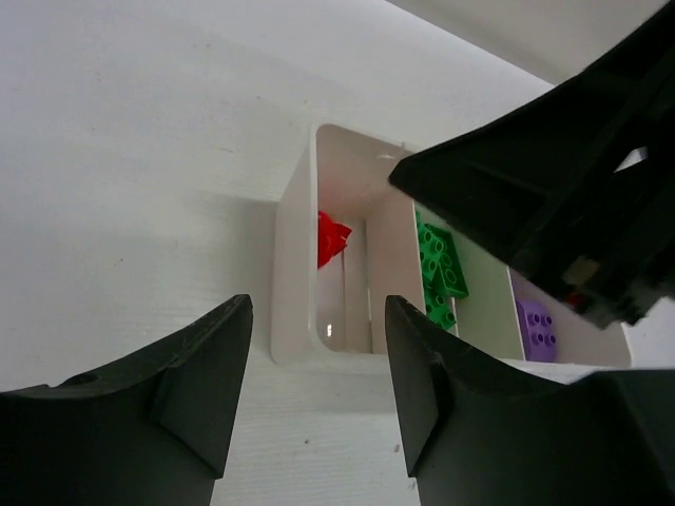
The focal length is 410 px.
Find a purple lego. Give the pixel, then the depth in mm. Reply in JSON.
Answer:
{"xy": [535, 327], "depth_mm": 342}

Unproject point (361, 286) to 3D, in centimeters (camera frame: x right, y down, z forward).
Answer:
(1.7, 2.1, 32.1)

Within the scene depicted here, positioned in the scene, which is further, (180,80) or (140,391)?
(180,80)

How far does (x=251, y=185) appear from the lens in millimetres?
313

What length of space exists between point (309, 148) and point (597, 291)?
159mm

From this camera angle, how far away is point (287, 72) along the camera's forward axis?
37.2 centimetres

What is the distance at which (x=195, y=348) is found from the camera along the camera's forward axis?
93mm

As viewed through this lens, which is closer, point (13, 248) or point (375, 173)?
point (13, 248)

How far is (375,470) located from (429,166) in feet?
0.70

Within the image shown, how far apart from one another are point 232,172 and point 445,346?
25.3 centimetres

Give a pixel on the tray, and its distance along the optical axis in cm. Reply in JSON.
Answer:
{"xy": [295, 264], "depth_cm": 23.2}

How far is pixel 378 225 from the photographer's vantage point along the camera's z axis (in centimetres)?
32.2

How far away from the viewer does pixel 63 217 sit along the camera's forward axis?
0.24 meters

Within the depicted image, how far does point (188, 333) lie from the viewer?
0.10 m

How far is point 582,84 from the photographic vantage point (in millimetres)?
130

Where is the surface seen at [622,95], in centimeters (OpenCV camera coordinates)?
(8.6, -4.9, 12.3)

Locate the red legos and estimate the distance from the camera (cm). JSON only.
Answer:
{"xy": [332, 237], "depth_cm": 30.4}

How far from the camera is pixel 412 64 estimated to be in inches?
18.51

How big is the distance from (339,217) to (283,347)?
0.13m
